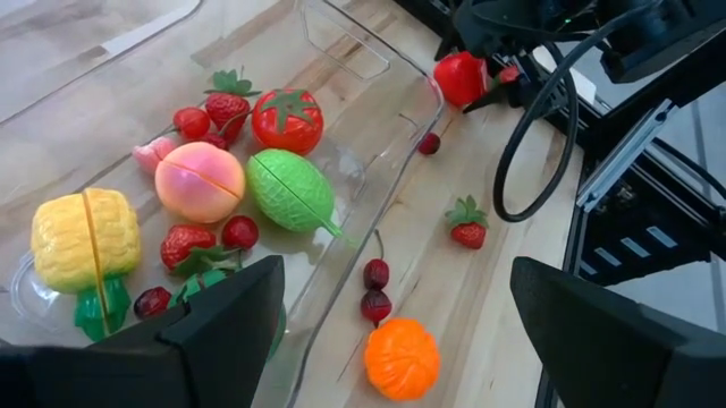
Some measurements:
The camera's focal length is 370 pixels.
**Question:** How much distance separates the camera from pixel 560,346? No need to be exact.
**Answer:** approx. 3 in

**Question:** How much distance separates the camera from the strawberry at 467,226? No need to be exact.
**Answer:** approx. 13 in

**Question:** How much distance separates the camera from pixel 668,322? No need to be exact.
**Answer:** approx. 3 in

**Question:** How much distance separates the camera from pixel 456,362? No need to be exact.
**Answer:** approx. 11 in

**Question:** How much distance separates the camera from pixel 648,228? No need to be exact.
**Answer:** approx. 21 in

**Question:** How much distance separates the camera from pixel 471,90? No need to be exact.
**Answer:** approx. 16 in

